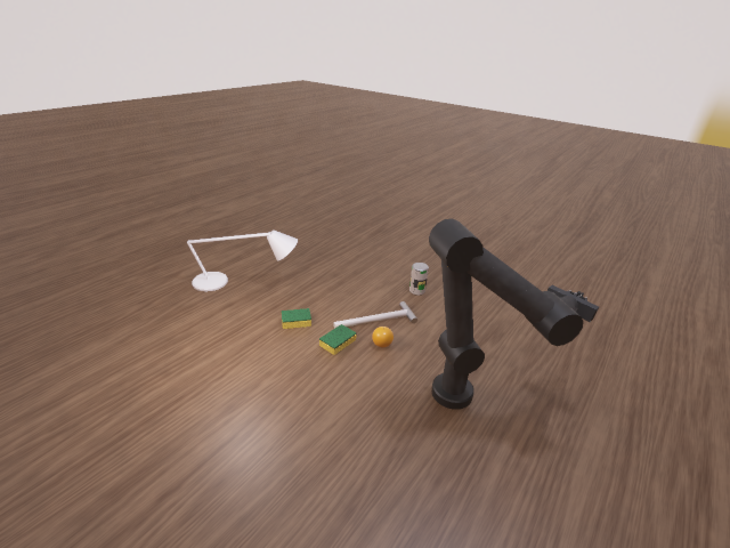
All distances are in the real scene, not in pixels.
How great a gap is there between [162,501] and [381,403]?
60.1cm

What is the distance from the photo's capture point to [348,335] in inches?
58.84

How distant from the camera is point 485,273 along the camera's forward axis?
1.021 metres

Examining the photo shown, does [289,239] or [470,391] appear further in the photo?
[289,239]

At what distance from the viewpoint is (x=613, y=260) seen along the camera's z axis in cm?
212.3

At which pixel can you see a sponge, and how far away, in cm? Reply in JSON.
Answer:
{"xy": [338, 339], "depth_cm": 147.1}

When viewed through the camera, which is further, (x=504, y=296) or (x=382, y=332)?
(x=382, y=332)

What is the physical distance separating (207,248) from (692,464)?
193.9 cm

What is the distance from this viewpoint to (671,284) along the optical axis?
6.397 ft

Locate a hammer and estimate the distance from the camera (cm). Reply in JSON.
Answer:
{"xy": [380, 316], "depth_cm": 161.0}

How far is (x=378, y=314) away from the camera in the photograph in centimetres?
161.8

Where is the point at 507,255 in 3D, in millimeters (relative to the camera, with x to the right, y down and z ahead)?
(690, -91, 2125)

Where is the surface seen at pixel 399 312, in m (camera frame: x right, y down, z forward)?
(0.130, 0.143, 1.636)

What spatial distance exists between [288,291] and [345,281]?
0.805 ft

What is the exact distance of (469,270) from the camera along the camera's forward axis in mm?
1027

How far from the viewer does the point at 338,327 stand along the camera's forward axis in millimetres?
1530

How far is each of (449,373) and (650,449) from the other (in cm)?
56.8

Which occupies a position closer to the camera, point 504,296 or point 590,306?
point 504,296

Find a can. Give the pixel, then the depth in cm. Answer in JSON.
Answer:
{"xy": [419, 279], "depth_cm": 174.1}

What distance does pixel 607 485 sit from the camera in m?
1.086
